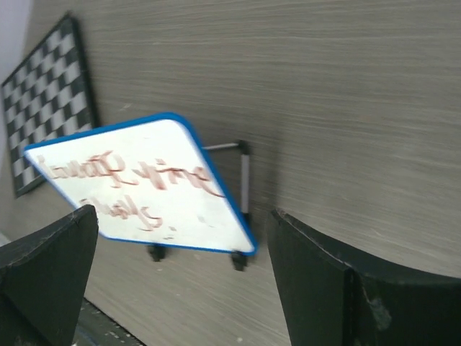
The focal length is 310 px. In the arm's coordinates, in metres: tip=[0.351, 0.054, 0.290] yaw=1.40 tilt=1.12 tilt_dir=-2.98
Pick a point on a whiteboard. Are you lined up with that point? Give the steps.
Whiteboard: at (132, 167)
Where the gripper would land if lowered vertically: (310, 218)
Gap right in the picture ≈ -0.158 m
Gap up in the picture ≈ 0.058 m
Picture right, in the arm's axes = (cos(yaw), sin(yaw)) = (cos(1.40), sin(1.40)) = (0.170, 0.985)
Picture up, in the arm's axes = (-sin(yaw), cos(yaw)) = (-0.985, 0.170)
Move = gap right × picture right + gap up × picture up = -0.158 × (0.170, 0.985) + 0.058 × (-0.985, 0.170) = (-0.084, -0.146) m
Target = tip + move = (0.351, 0.054) + (-0.084, -0.146) = (0.267, -0.092) m
Length of the move = √((-0.084)² + (-0.146)²) = 0.168 m
Lined up (within 0.02 m)? 0.168 ≥ 0.02, so no
